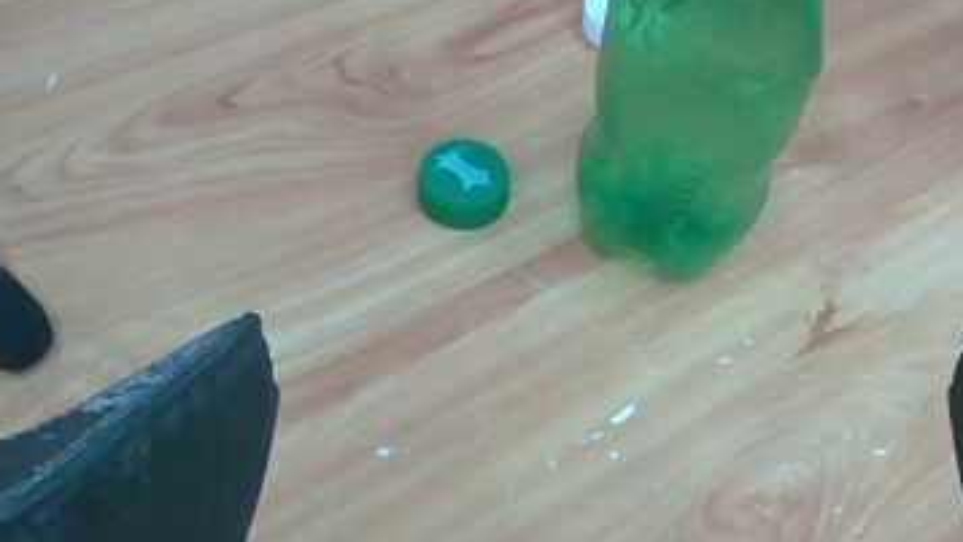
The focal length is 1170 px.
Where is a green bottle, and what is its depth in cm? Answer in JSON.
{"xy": [710, 52], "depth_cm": 29.2}
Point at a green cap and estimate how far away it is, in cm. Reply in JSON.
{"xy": [465, 168], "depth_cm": 37.2}
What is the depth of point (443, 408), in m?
0.338
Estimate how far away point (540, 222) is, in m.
0.382
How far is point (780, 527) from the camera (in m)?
0.334
